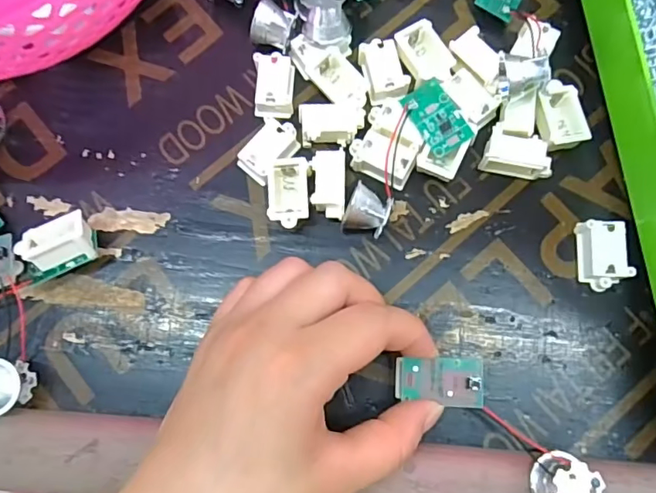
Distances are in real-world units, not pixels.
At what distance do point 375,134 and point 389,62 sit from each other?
35 millimetres

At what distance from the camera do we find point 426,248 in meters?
0.236

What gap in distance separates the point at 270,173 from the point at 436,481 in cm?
14.4

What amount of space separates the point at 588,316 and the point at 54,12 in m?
0.245

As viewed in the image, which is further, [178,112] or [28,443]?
[178,112]

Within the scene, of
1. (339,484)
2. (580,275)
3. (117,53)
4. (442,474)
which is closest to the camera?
(339,484)

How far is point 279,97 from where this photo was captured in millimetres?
237

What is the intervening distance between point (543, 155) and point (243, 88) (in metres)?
0.141

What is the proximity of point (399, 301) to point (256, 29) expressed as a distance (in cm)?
13.9

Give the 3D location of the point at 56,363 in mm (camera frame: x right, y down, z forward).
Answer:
(-120, 51, 229)

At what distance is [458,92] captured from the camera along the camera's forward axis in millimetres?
236

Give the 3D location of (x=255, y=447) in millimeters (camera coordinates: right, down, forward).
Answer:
(-22, 62, 160)

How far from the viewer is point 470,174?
0.243 meters

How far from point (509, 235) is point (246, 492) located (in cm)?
15.5

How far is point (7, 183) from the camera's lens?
24.8 cm

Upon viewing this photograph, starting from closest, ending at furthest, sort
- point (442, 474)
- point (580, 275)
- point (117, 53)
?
point (442, 474), point (580, 275), point (117, 53)

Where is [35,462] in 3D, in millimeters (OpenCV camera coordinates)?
(-118, 87, 209)

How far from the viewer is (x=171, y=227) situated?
239mm

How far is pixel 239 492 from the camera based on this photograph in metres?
0.158

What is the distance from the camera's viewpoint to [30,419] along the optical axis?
0.704 feet

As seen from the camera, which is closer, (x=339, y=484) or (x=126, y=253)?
(x=339, y=484)

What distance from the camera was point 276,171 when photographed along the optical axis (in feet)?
0.751
